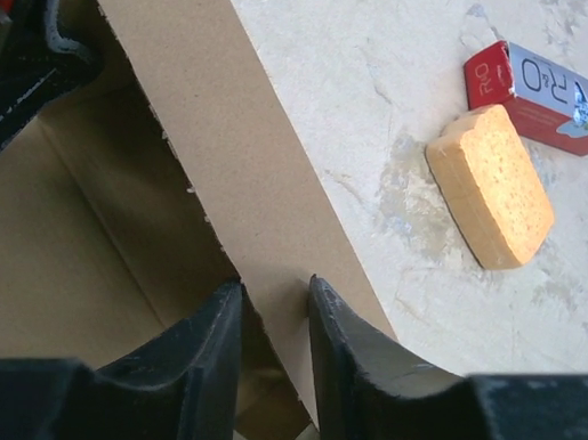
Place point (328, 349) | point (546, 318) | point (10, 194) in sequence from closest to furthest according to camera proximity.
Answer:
point (328, 349)
point (10, 194)
point (546, 318)

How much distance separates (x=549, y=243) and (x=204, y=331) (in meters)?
0.40

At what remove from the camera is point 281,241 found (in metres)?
0.15

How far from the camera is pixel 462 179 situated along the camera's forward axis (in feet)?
1.04

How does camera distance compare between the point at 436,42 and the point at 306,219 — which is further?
the point at 436,42

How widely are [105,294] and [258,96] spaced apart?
0.11 m

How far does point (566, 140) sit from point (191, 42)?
40.1 cm

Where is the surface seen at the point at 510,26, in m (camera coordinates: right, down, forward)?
(0.204, -0.182, 0.431)

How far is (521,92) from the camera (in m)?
0.34

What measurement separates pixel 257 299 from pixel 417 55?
10.98 inches

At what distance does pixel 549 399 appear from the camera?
32 millimetres

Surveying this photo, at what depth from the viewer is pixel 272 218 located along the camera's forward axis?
0.15 m

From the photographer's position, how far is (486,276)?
13.92 inches

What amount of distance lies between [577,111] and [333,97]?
234mm

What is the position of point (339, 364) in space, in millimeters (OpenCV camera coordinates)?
(8, 26, 80)

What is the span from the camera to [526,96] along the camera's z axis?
0.35 m

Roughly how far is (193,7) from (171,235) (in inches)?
4.23

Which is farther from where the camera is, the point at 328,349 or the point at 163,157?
the point at 163,157

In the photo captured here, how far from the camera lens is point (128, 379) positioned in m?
0.07

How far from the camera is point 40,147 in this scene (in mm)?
190

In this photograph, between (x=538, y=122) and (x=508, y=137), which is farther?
(x=538, y=122)

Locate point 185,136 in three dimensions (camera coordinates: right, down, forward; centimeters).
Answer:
(-3.2, -2.5, 13.4)

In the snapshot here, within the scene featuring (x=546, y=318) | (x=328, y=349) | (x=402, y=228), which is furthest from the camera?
(x=546, y=318)
